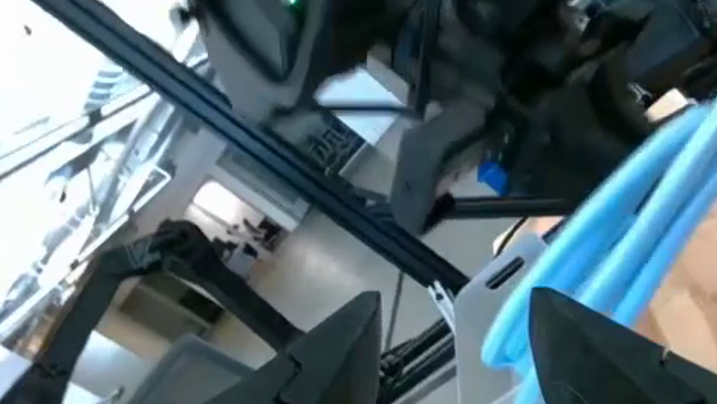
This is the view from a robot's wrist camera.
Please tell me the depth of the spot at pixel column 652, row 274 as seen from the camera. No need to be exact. Approximately 13 cm
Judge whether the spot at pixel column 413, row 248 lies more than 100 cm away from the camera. No
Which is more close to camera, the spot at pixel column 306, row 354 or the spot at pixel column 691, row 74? The spot at pixel column 306, row 354
